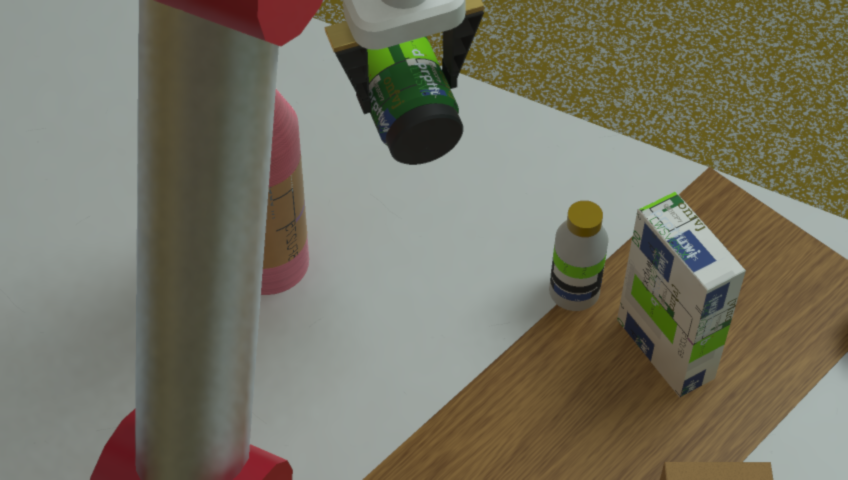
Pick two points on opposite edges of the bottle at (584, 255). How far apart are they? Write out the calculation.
Actual size ≈ 4.5 cm
Edges: (553, 252), (605, 258)
Apparent size = √((605 − 553)² + (258 − 252)²) = 52 px
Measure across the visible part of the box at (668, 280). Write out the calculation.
Actual size ≈ 12.2 cm
Edges: (633, 236), (723, 347)
Apparent size = √((723 − 633)² + (347 − 236)²) = 143 px
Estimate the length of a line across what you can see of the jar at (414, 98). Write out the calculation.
Actual size ≈ 6.5 cm
Edges: (372, 117), (448, 85)
Apparent size = √((448 − 372)² + (117 − 85)²) = 82 px
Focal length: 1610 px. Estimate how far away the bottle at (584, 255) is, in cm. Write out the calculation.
Distance = focal length × actual size / apparent size = 1610 × 4.5 / 52 = 139.3 cm
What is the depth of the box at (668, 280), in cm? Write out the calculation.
Distance = focal length × actual size / apparent size = 1610 × 12.2 / 143 = 137.4 cm
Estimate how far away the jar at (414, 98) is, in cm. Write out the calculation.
Distance = focal length × actual size / apparent size = 1610 × 6.5 / 82 = 127.6 cm
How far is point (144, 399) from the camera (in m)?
1.06
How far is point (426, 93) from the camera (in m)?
1.26
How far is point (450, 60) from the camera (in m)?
1.27
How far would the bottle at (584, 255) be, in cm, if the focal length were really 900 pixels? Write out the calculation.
Distance = focal length × actual size / apparent size = 900 × 4.5 / 52 = 77.9 cm
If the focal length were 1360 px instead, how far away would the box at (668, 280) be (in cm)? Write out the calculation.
Distance = focal length × actual size / apparent size = 1360 × 12.2 / 143 = 116.0 cm
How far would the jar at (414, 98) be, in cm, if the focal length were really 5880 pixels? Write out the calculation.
Distance = focal length × actual size / apparent size = 5880 × 6.5 / 82 = 466.1 cm
